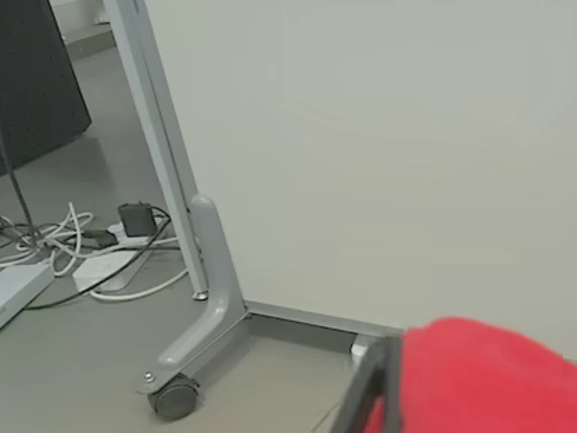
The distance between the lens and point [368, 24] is 71.5 cm.
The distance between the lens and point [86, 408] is 98.8 cm.
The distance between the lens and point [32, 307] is 129.0 cm.
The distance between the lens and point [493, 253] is 74.1 cm.
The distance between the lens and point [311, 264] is 91.2 cm.
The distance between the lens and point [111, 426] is 93.5 cm.
